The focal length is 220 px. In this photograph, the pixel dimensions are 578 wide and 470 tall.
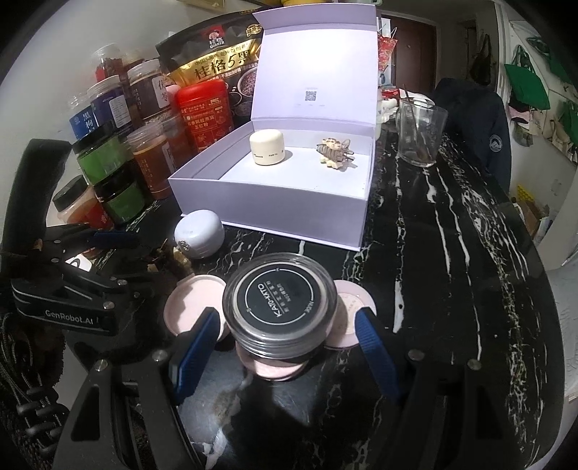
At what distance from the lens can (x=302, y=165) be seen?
1.058 ft

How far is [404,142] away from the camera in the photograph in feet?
1.03

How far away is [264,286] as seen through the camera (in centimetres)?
12.7

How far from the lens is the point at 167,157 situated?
11.04 inches

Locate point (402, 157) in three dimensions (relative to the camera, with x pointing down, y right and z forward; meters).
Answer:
(-0.165, 0.206, 0.332)

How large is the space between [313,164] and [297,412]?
0.32m

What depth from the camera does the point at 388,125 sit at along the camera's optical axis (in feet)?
1.57

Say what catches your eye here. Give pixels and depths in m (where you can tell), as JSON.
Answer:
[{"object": "pink disc", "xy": [352, 315]}, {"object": "pink lid", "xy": [192, 307], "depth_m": 0.158}, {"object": "black-lidded jar", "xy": [280, 300], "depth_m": 0.120}]

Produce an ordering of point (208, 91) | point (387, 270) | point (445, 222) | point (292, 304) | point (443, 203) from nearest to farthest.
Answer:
point (292, 304) → point (387, 270) → point (445, 222) → point (443, 203) → point (208, 91)

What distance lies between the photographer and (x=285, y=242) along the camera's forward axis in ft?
0.73

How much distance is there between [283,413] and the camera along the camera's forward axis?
4.66 inches

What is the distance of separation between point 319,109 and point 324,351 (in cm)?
35.3

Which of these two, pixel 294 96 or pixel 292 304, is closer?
pixel 292 304

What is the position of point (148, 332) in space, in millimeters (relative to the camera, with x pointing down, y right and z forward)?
(75, -126, 163)

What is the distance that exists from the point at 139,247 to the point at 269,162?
22.6 cm

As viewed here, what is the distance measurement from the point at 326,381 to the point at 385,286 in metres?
0.10

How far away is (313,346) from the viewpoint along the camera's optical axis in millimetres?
103

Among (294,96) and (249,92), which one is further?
(249,92)
